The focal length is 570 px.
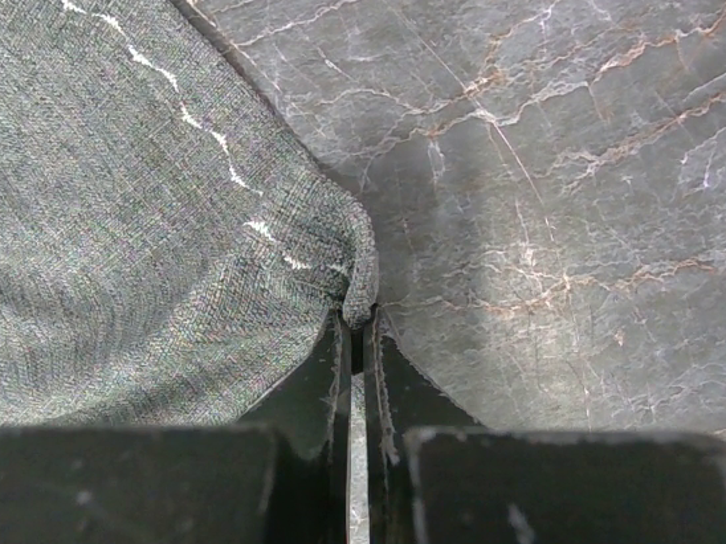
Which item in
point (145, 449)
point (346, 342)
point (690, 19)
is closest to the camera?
point (145, 449)

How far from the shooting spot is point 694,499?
0.102 feet

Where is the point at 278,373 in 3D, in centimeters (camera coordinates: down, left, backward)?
(3.2, 2.6, -18.0)

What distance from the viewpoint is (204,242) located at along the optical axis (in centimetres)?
17.4

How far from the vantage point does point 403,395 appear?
0.089 metres

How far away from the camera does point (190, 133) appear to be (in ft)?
0.557

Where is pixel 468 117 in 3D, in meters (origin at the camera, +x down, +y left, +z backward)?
(-0.043, -0.029, -0.158)

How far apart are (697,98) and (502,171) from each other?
5.4 centimetres

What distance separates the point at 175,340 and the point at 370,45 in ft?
0.348

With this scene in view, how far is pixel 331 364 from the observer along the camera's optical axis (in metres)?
0.103

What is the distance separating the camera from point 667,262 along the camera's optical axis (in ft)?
0.514

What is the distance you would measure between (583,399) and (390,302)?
63 millimetres

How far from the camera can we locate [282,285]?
0.562 feet

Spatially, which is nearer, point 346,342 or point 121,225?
point 346,342

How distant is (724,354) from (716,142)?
5.8cm

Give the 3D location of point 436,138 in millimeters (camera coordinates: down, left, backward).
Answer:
(-38, -21, -160)

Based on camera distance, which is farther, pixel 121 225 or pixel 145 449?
pixel 121 225

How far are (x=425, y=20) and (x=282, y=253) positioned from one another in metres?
0.077

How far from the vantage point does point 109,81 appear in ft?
0.560

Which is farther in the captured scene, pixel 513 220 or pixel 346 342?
pixel 513 220

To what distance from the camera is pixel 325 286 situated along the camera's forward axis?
0.169 meters

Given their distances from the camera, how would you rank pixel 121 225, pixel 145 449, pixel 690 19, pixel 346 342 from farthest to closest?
pixel 121 225 > pixel 690 19 > pixel 346 342 > pixel 145 449

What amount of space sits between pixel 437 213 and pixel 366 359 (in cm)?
6.6
